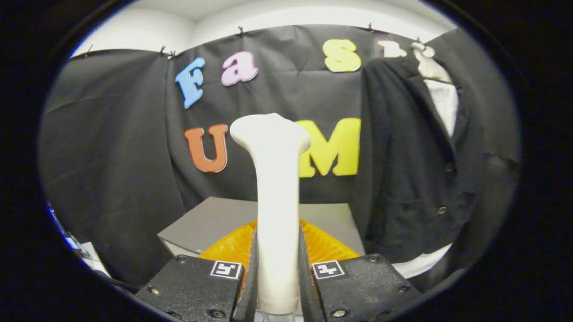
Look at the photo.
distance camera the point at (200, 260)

approx. 6.1 cm

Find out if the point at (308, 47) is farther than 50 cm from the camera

yep

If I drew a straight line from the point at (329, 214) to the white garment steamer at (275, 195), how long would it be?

approx. 41.3 cm

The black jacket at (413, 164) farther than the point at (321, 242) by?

approx. 16.2 cm

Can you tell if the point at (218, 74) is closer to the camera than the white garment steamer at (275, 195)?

nope

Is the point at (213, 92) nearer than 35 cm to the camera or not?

nope

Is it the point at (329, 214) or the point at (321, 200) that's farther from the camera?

the point at (321, 200)

